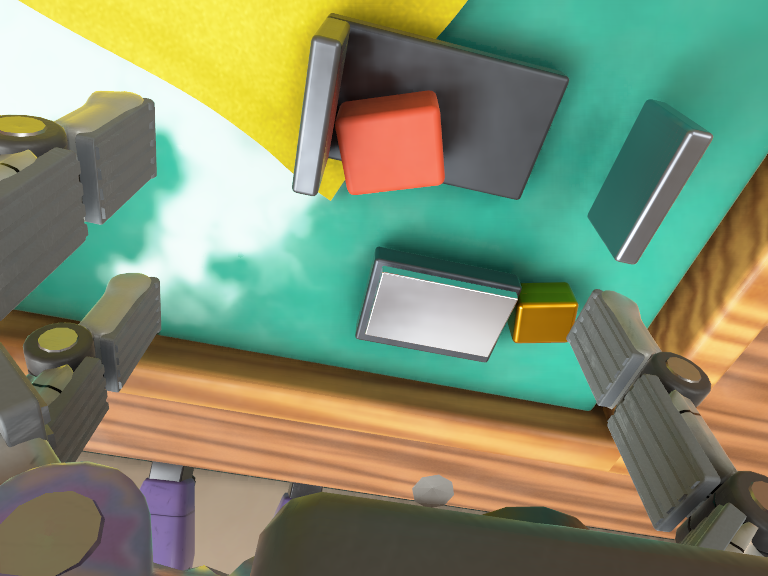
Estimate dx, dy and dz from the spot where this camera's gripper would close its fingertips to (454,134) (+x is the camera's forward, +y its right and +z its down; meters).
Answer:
(0.065, 0.032, -0.061)

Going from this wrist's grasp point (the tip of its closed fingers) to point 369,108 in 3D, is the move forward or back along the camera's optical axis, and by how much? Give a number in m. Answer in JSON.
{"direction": "forward", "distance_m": 0.043}

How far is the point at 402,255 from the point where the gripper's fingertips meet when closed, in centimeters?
11.0

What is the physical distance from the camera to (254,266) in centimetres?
28.0

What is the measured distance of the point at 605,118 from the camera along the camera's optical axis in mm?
230

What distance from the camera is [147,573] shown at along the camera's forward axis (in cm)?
4.1

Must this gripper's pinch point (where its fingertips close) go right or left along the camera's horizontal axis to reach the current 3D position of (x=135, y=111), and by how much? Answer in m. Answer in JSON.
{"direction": "left", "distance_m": 0.055}

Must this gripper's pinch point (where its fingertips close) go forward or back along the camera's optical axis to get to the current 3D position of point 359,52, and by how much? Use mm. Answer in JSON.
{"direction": "forward", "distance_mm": 47}

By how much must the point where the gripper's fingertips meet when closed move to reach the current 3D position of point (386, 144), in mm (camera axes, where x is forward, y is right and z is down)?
(42, 2, -50)

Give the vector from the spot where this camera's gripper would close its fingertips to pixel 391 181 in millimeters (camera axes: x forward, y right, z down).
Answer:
(51, 4, -38)

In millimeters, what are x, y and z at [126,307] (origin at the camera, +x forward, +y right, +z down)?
(142, -71, 5)

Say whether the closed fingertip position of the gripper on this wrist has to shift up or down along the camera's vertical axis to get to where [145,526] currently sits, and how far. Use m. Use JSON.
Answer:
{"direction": "down", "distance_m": 0.025}

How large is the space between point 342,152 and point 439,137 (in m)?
0.04

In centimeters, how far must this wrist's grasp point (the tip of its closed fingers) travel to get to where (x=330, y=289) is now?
13.7

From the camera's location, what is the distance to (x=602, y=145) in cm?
23.7

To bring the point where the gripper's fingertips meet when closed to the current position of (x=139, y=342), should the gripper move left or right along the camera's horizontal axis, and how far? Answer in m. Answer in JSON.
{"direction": "left", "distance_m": 0.069}

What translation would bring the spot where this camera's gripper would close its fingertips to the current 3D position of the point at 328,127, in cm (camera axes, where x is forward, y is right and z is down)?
(2.6, -1.8, -5.2)

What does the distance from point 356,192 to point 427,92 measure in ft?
0.16

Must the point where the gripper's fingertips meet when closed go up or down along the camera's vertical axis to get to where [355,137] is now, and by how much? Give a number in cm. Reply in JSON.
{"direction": "up", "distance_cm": 5.2}

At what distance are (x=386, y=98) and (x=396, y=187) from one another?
0.04m
